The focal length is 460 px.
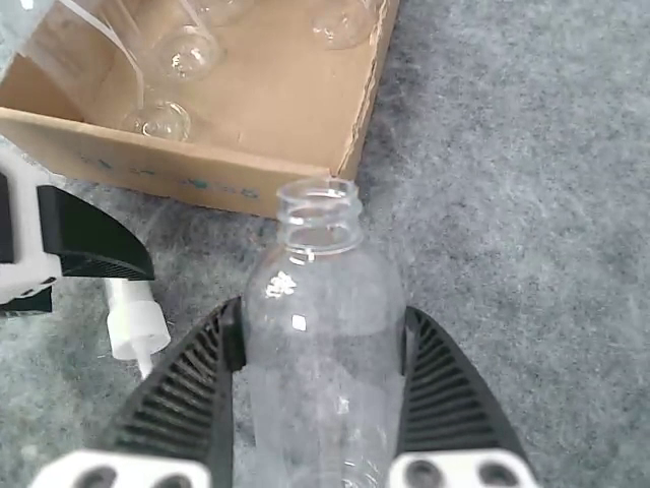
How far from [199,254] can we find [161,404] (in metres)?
0.137

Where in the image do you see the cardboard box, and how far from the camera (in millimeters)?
(203, 180), 197 millimeters

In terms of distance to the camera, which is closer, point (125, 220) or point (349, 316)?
point (349, 316)

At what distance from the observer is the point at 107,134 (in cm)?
18.1

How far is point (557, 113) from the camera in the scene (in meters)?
0.235

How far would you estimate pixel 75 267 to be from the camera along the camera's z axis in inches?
6.00

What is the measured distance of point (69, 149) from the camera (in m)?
0.202

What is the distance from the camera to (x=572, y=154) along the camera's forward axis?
0.226 m

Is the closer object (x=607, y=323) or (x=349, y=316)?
(x=349, y=316)

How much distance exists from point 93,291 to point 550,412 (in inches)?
8.36

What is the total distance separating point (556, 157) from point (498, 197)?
0.120 ft

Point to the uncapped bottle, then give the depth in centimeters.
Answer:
(320, 366), 11.8 centimeters

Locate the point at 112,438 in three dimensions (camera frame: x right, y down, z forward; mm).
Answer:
(-40, 35, 83)

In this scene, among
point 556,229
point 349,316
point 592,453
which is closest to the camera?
point 349,316

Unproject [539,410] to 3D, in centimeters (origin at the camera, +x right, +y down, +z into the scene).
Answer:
(8.3, 6.7, 18.7)

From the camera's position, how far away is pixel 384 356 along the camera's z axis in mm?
122

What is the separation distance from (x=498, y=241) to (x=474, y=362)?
0.057m

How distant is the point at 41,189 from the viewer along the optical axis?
0.141 meters

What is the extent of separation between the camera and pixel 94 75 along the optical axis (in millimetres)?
254
